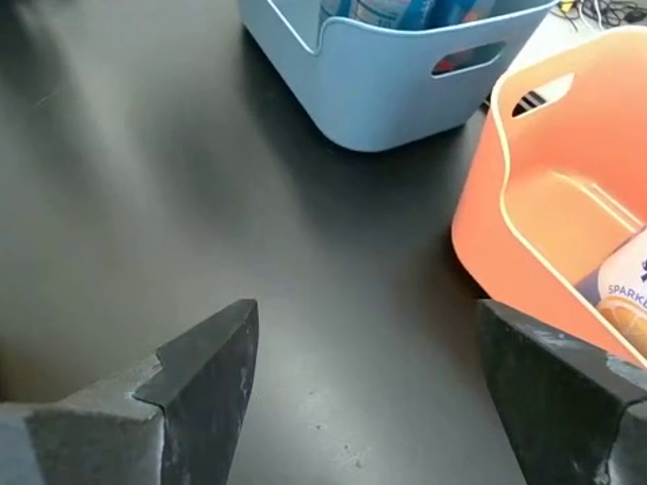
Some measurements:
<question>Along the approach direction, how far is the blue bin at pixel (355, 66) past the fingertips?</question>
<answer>About 8.0 in.</answer>
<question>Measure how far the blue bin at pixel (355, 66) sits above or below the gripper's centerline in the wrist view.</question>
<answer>Up: 2.5 in.</answer>
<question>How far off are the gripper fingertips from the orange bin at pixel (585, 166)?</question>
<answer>About 12.6 in.</answer>
